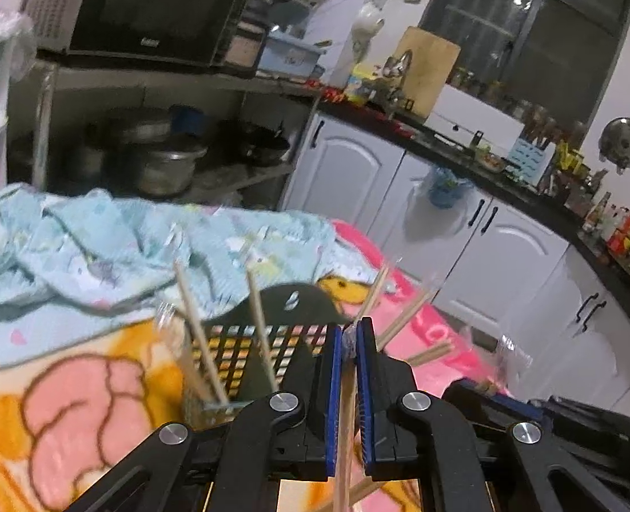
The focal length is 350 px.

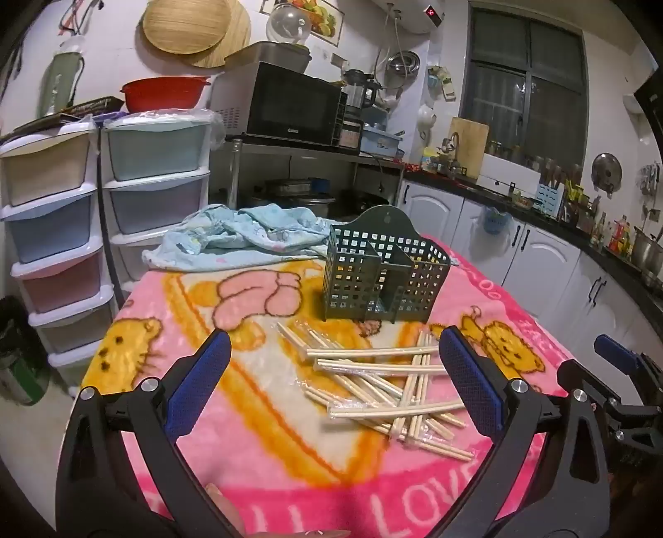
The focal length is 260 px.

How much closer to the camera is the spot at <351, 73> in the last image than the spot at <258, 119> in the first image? 567 millimeters
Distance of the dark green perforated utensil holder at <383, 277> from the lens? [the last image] 355 millimeters
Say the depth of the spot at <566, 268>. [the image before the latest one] 1183 millimeters
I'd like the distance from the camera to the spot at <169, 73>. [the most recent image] 619 millimeters
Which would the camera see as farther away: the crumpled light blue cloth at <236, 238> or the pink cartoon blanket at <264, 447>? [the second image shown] the crumpled light blue cloth
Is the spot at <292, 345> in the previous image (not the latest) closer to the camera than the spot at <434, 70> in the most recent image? yep
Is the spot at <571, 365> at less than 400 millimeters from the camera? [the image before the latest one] nope
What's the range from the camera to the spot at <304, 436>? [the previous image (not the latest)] 72 millimeters
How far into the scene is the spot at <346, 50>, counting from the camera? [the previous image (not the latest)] 1584 millimeters
